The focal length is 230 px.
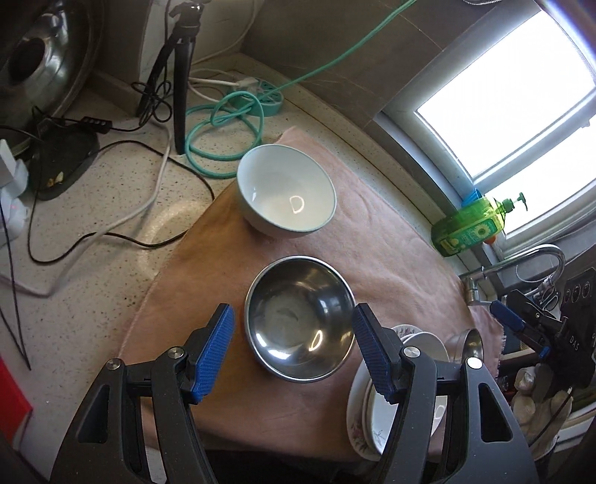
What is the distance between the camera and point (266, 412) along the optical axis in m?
0.186

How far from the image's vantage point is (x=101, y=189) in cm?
20.6

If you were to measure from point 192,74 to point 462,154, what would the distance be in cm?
71.3

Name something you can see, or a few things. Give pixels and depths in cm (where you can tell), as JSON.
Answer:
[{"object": "speckled countertop", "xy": [75, 231]}, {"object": "white bowl", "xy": [287, 190], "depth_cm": 26.2}, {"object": "teal hose", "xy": [224, 123], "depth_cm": 33.7}]

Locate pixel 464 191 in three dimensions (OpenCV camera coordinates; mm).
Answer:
(527, -173, 547)

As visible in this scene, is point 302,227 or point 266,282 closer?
point 266,282

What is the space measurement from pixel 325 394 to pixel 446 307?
33.3 cm

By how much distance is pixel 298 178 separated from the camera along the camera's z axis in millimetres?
260

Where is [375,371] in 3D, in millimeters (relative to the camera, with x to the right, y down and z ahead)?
(33, 50, 78)

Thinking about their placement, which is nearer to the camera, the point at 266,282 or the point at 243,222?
the point at 266,282

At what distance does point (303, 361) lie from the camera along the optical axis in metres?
0.196

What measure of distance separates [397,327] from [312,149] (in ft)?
0.991

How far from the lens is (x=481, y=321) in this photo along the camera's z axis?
0.473 metres

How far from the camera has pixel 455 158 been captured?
0.506 m

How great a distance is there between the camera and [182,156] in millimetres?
278

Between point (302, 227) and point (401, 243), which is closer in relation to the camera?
point (302, 227)

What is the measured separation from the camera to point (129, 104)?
0.793 feet

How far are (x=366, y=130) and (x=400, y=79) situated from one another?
153mm
